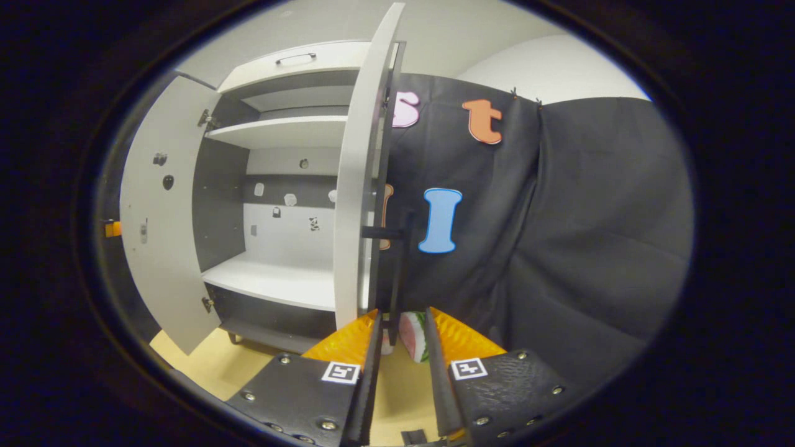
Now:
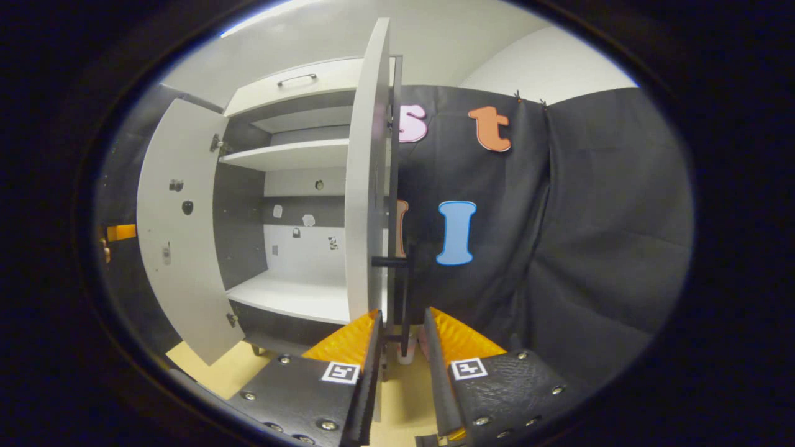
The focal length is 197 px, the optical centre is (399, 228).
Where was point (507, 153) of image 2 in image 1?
[497, 145]
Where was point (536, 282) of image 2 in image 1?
[517, 276]
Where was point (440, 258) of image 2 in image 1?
[422, 245]
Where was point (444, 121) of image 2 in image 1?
[437, 110]
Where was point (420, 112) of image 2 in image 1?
[413, 99]
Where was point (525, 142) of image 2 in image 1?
[516, 137]
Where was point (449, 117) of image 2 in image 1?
[443, 106]
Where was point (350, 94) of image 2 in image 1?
[349, 74]
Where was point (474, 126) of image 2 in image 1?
[466, 117]
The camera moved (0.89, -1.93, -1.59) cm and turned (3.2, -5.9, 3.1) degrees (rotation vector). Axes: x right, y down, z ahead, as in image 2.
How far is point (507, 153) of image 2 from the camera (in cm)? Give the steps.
Match in image 1: (497, 145)
Lens distortion: too large to triangulate
Estimated depth ≈ 67.5 cm
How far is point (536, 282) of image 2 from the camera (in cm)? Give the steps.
Match in image 1: (517, 276)
Lens distortion: too large to triangulate
Estimated depth ≈ 63.0 cm
